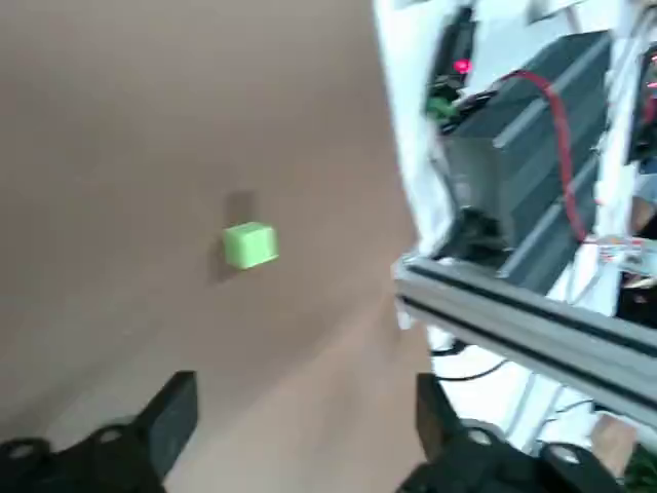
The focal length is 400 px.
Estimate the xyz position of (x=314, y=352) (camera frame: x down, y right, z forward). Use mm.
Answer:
(78, -12, 308)

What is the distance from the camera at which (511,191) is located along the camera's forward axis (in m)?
0.328

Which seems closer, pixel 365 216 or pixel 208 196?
pixel 208 196

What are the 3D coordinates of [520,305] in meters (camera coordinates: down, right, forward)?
(0.038, 0.136, 0.282)

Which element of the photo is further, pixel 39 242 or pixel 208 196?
pixel 208 196

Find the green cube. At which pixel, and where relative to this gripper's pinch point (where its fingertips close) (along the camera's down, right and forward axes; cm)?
[248, 248], offset (-5.3, -3.7, 6.5)

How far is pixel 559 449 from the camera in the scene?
0.301 ft

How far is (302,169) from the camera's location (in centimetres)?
26.4

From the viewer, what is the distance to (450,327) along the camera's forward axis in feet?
1.043

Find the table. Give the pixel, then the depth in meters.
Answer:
[122, 123], 0.190 meters

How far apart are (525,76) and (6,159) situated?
1.282 feet

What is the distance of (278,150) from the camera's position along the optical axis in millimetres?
249

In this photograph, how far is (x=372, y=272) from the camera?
333 millimetres

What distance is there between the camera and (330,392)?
32.8cm

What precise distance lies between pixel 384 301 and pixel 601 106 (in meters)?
0.308

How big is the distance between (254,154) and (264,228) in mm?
47

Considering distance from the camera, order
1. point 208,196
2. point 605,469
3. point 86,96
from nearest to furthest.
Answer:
point 605,469, point 86,96, point 208,196

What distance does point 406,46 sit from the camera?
11.52 inches
